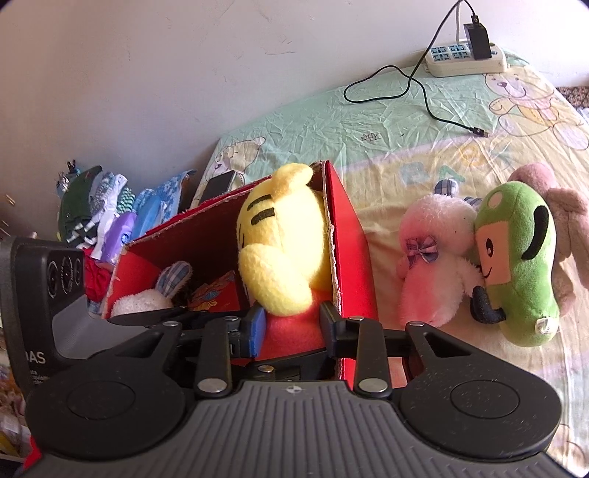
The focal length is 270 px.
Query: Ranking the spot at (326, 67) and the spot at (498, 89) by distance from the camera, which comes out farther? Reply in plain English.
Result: That would be the spot at (326, 67).
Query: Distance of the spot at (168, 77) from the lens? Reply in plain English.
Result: About 52.9 centimeters from the camera.
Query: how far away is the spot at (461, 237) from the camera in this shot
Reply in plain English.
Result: 19.5 centimeters from the camera.
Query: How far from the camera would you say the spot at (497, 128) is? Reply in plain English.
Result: Roughly 29.2 centimeters from the viewpoint.
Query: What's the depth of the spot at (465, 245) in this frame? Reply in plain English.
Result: The depth is 19.5 centimeters.
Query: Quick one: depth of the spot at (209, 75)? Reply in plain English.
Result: Around 53.3 centimeters.
